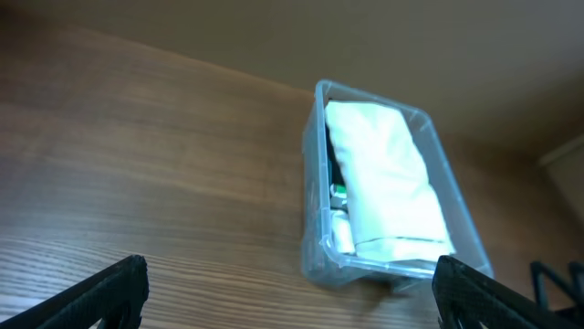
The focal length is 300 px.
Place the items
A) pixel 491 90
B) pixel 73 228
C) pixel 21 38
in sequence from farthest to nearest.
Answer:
pixel 491 90 → pixel 21 38 → pixel 73 228

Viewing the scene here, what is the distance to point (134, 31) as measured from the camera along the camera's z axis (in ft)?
2.226

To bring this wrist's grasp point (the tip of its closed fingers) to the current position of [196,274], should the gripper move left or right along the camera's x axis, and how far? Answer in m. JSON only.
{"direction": "left", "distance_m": 0.138}

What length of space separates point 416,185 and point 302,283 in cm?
25.3

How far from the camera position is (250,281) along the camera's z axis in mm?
448

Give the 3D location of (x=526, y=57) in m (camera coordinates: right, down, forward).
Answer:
(0.571, -0.263, 0.716)

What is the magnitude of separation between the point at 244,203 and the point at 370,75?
1.570 ft

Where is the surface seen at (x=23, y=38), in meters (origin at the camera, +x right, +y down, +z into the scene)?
(-0.548, -0.257, 0.599)

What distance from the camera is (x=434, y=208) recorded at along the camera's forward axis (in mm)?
482

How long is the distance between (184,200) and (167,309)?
0.555 feet

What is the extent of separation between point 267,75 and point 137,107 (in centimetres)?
32.9

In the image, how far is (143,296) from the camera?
0.095m

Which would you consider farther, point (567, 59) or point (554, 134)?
point (554, 134)

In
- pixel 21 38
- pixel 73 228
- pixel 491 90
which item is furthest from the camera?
pixel 491 90

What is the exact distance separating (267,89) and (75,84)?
407 mm

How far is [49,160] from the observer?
460mm

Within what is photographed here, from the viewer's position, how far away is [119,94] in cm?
58.9

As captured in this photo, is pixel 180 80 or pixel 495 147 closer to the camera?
pixel 180 80

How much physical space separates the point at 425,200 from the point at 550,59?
0.572 meters

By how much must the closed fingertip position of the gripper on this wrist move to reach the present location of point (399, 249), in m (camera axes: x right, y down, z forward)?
(0.148, 0.083, 0.312)

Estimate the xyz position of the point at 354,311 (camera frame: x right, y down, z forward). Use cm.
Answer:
(10.0, 23.4, 47.3)

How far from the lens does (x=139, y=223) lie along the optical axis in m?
0.446

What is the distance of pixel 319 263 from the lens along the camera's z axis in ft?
1.409

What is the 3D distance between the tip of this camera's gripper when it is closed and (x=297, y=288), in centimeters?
40.4

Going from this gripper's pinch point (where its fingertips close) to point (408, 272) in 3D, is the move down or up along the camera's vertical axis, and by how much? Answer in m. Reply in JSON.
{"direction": "down", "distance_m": 0.114}

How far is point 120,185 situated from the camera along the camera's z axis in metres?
0.474
